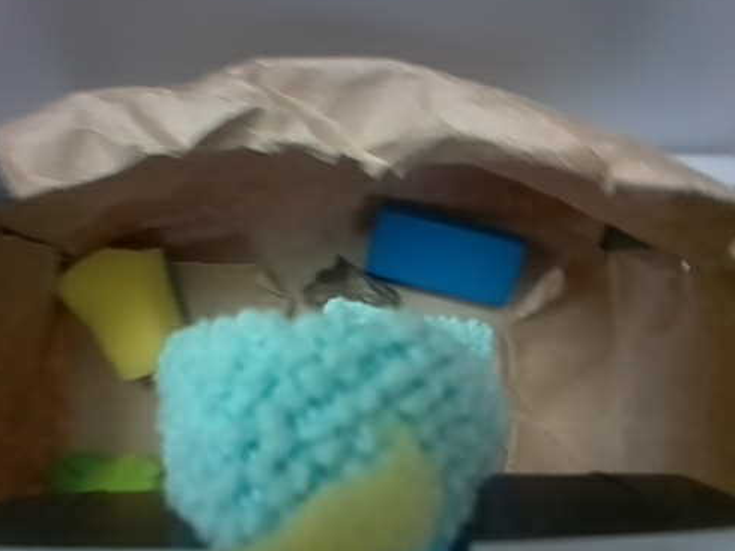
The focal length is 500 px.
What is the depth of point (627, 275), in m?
0.210
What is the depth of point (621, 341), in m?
0.212
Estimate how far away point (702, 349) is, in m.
0.181
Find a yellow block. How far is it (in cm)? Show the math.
Location: (119, 292)
Opposite edges: (92, 334), (167, 279)
Size in the image = sqrt((167 - 92)**2 + (334 - 279)**2) = 93 px
Actual size ~ 3.8 cm
Depth = focal length * actual size / size in the image = 500 * 3.8 / 93 = 20.4 cm
